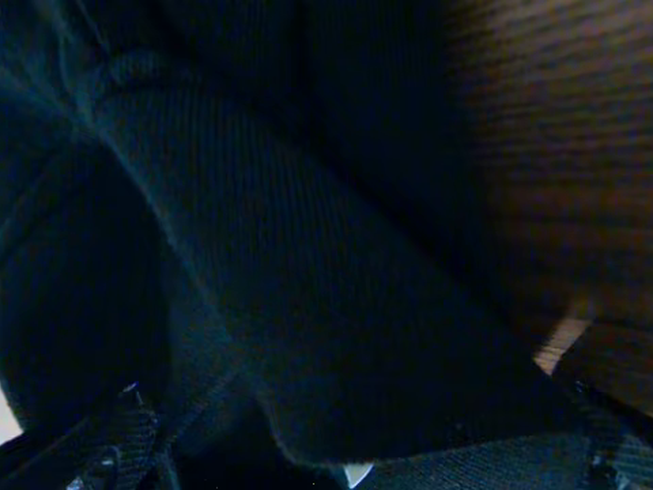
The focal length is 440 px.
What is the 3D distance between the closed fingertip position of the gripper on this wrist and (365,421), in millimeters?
29

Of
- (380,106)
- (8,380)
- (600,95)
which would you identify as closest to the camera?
(600,95)

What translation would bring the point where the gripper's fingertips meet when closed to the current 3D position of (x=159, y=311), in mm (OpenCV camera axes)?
(-48, -18, 20)

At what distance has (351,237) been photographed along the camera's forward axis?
0.073m

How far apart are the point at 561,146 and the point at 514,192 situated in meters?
0.012

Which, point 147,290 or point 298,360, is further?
point 147,290

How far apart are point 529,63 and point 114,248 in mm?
101

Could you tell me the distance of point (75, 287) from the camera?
0.110 metres

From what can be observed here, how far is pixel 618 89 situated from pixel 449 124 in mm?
28

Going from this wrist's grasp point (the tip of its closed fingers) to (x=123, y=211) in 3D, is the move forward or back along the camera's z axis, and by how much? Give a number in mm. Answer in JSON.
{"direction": "forward", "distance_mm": 20}

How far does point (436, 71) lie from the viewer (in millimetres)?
80

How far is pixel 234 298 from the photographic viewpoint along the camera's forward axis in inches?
2.88

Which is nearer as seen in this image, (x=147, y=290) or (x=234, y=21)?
(x=234, y=21)

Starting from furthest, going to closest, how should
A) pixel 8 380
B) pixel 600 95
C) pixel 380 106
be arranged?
pixel 8 380 → pixel 380 106 → pixel 600 95

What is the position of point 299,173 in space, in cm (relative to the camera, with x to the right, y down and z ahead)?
(-0.4, -1.2, 7.6)

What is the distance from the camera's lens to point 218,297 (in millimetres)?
74

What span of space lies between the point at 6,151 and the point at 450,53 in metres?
0.119

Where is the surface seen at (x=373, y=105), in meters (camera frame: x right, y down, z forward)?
(0.009, -0.027, 0.084)

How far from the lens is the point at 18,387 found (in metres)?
0.105

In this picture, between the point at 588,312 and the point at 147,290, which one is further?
the point at 147,290

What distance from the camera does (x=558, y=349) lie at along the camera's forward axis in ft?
0.293

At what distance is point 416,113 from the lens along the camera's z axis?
83 mm

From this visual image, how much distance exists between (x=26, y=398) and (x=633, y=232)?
0.130 meters

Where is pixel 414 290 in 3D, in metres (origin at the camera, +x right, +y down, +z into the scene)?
(0.015, 0.008, 0.073)

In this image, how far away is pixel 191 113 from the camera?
0.077 m

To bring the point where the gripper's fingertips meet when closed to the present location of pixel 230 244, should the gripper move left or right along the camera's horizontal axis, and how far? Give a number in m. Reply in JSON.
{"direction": "left", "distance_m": 0.021}

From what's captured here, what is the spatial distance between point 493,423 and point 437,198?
1.66 inches
